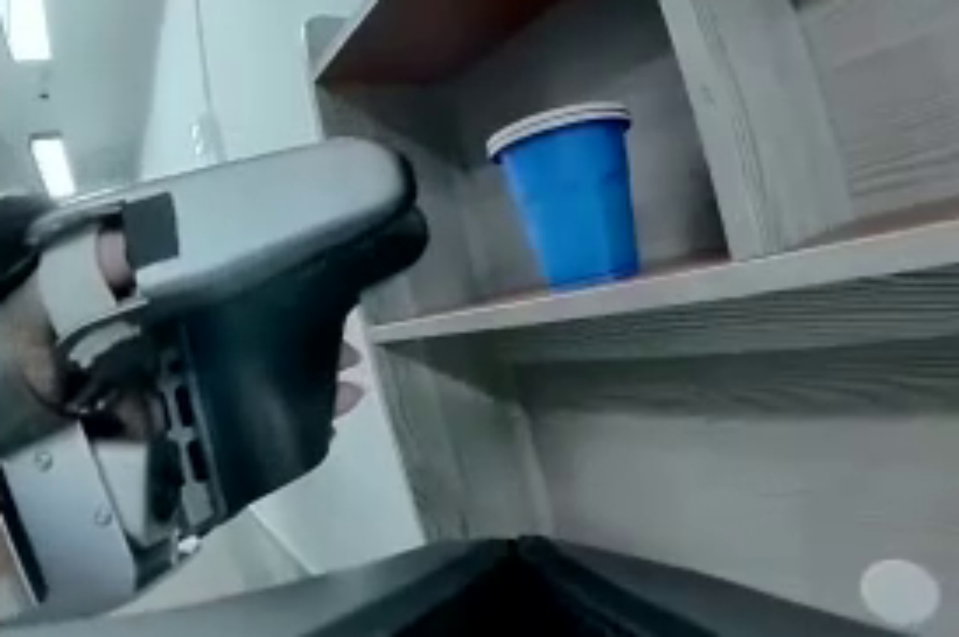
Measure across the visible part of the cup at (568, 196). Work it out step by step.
True span ≈ 6.0 cm
Endpoints: (512, 206), (632, 186)
Span in pixels = √((632 − 512)² + (206 − 186)²) = 122 px
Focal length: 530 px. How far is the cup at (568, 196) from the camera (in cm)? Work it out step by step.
Depth = focal length × true span / span in pixels = 530 × 6.0 / 122 = 26.1 cm
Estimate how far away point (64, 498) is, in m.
0.109
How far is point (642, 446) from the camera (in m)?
0.381
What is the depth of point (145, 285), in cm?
11.5
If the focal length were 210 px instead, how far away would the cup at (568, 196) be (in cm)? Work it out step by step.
Depth = focal length × true span / span in pixels = 210 × 6.0 / 122 = 10.3 cm
